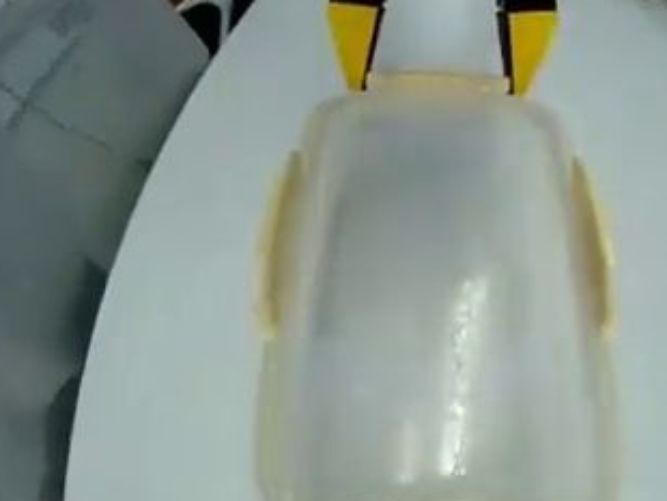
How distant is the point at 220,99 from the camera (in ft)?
1.174

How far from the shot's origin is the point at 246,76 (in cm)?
37.1

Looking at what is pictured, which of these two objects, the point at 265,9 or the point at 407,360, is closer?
the point at 407,360

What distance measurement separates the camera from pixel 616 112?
0.312 meters

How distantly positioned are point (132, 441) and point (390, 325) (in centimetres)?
16.2

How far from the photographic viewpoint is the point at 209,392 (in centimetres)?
23.3

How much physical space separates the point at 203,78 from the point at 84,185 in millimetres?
138

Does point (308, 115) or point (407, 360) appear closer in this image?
point (407, 360)

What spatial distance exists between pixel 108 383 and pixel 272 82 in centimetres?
25.5

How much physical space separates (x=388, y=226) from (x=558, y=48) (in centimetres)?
29.2

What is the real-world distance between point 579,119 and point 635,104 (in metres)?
0.072

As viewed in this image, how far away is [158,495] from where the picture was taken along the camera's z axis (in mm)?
208

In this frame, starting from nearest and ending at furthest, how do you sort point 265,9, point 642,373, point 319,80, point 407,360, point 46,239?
point 407,360
point 642,373
point 46,239
point 319,80
point 265,9

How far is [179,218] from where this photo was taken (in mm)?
297

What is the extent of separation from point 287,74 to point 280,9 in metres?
0.127

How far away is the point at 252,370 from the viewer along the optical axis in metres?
0.236

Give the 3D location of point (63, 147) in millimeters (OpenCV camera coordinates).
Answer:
(-210, -88, 301)

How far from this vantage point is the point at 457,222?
21.1 cm

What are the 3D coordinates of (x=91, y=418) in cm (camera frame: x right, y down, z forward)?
(-15.2, 9.0, 23.5)

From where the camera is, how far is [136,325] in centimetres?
26.1

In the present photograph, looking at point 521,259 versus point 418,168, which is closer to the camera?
point 521,259

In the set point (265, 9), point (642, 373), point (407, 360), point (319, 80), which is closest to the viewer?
point (407, 360)

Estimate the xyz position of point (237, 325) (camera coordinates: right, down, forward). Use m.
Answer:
(-0.054, 0.040, 0.251)
